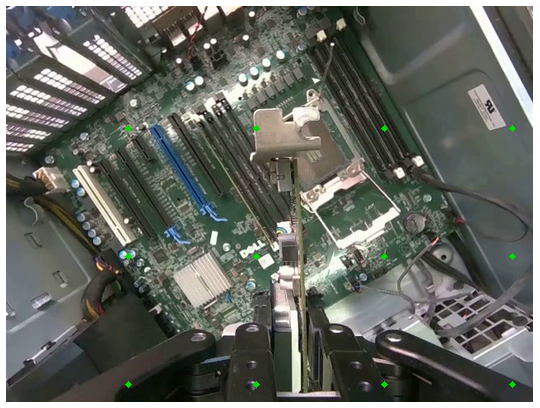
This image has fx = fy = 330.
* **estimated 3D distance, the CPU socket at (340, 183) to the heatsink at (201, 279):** 164 mm
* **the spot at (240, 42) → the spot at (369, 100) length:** 134 mm
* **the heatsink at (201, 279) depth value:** 320 mm
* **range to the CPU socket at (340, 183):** 309 mm
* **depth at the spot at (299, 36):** 303 mm
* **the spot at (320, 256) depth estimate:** 325 mm
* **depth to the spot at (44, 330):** 226 mm
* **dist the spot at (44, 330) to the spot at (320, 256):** 235 mm
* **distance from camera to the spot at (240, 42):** 303 mm
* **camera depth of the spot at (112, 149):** 313 mm
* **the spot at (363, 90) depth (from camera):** 307 mm
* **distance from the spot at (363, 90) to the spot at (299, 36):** 79 mm
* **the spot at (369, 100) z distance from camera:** 308 mm
